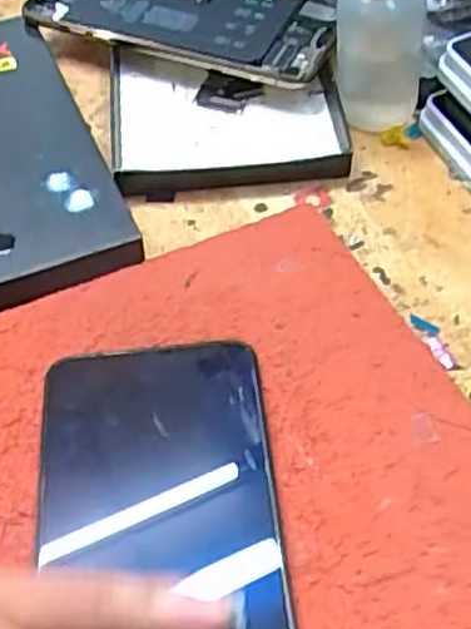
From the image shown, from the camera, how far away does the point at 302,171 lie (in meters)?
0.341

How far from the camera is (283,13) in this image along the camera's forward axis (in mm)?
377

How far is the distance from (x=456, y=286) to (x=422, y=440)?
0.070 m

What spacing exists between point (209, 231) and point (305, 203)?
42mm

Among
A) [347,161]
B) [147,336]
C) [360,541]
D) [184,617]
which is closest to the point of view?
[184,617]

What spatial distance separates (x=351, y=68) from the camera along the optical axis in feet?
1.125

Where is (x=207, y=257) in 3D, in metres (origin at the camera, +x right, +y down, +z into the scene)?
(-0.011, -0.023, 0.318)

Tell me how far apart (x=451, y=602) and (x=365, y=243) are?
0.142 m

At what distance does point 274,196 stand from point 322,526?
147mm

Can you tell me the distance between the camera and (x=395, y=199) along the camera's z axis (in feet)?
1.115

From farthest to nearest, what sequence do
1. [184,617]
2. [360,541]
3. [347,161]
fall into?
[347,161] > [360,541] > [184,617]

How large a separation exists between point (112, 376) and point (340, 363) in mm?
80

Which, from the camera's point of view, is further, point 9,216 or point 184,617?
point 9,216

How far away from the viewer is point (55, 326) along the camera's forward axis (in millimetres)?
301

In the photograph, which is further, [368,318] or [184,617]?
[368,318]

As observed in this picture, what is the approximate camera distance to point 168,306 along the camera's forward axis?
12.03 inches

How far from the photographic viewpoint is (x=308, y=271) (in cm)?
31.3

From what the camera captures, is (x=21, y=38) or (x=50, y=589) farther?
(x=21, y=38)

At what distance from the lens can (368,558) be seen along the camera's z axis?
0.247 meters

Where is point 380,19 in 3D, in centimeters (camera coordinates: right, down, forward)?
(5.6, -11.4, 31.1)

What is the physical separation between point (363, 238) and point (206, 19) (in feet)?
0.468

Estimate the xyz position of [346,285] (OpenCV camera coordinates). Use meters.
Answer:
(0.042, -0.011, 0.309)

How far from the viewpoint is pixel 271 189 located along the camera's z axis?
13.61 inches
